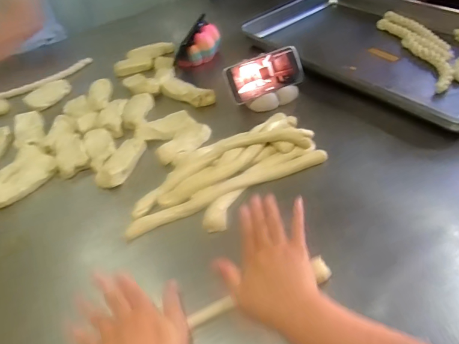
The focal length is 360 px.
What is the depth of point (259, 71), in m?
0.685
